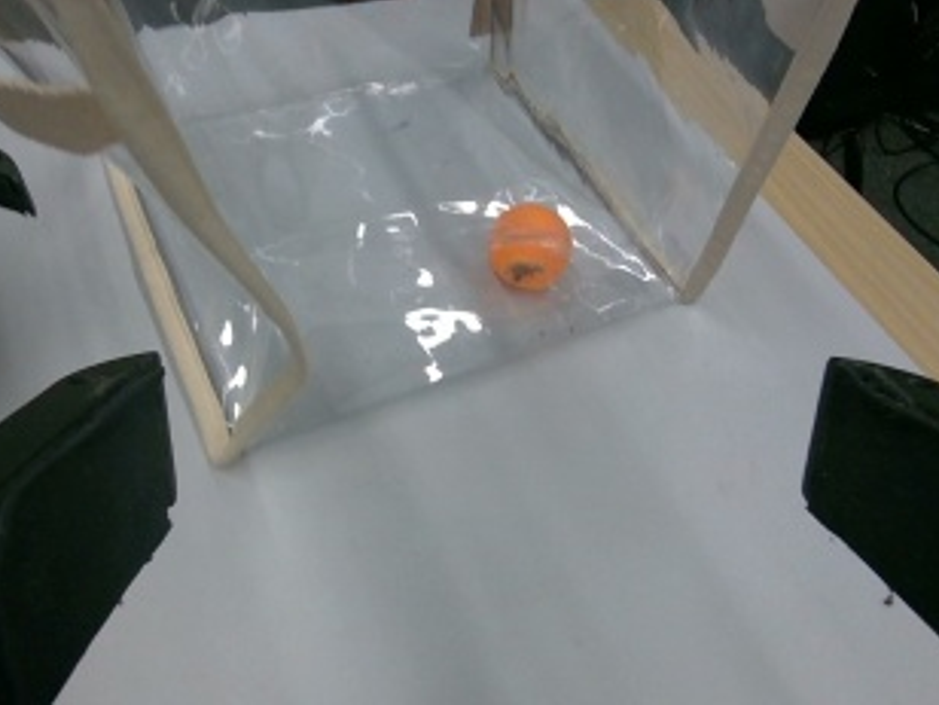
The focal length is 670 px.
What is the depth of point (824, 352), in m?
0.34
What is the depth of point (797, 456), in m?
0.30
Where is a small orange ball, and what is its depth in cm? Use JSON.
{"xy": [528, 251], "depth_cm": 31.4}
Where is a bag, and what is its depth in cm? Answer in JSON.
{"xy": [327, 117], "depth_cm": 38.5}
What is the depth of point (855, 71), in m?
1.38
